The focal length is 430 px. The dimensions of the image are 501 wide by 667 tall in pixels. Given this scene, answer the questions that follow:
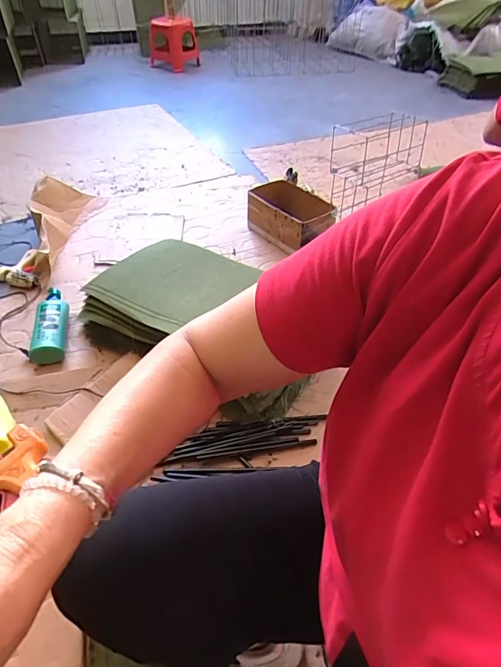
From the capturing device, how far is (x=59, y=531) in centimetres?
25.6

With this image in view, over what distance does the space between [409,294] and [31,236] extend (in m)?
1.582

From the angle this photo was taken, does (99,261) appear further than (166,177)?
No

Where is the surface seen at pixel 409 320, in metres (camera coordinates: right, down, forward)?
(0.096, -0.008, 0.262)

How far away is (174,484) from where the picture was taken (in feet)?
1.524

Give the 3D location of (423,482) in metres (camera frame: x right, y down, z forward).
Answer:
(0.101, 0.088, 0.254)

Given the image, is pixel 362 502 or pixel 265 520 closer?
pixel 362 502

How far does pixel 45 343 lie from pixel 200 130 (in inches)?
63.70

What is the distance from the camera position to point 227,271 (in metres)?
1.193

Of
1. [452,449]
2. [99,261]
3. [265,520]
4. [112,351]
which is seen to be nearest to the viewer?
[452,449]

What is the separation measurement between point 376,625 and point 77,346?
3.434 ft

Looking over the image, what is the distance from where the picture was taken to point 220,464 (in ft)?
3.004

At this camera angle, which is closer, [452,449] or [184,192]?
[452,449]

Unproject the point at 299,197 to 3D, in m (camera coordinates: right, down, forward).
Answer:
(0.168, -0.471, 1.498)

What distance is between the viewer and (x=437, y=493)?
247 mm

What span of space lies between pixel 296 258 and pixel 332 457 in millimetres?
164

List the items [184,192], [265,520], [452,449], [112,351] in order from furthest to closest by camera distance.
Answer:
[184,192]
[112,351]
[265,520]
[452,449]

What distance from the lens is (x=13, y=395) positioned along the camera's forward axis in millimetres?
1019

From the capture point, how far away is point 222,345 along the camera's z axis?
35.7cm

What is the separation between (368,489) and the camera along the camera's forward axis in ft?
0.970

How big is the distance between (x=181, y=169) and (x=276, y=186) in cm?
61.1

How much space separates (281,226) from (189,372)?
3.754ft

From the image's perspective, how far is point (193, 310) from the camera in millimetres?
1068
